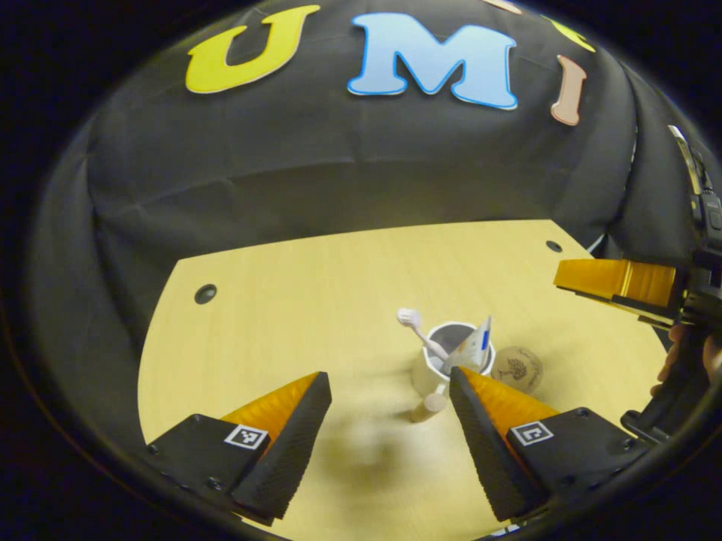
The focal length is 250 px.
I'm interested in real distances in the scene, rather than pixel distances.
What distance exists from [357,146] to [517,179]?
0.38 m

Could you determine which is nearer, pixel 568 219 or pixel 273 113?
pixel 273 113

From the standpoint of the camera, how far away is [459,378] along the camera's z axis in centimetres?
11.9

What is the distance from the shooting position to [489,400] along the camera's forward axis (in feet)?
0.29

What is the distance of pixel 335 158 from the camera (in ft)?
1.33

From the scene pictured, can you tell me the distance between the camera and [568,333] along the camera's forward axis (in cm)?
32.9

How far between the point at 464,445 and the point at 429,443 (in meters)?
0.05

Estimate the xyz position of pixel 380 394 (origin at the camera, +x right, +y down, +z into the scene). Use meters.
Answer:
(0.022, 0.198, 0.294)

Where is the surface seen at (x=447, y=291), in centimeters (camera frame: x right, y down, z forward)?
(16.9, 4.7, 44.6)

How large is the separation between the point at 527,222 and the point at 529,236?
0.280ft

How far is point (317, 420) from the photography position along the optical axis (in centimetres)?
10.8

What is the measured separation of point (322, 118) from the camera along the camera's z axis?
0.35 meters

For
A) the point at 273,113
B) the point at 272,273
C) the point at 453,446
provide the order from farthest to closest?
the point at 272,273
the point at 273,113
the point at 453,446

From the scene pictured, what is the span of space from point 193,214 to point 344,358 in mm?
487

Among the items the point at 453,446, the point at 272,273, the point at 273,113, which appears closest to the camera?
the point at 453,446

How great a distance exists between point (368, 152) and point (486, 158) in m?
0.25

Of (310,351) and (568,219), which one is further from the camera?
(568,219)

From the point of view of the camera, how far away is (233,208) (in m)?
0.45

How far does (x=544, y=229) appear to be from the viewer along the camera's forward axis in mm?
600

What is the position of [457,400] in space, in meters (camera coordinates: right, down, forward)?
(0.054, 0.087, 0.111)

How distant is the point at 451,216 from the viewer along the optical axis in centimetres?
51.0

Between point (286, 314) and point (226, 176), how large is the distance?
34.2 centimetres
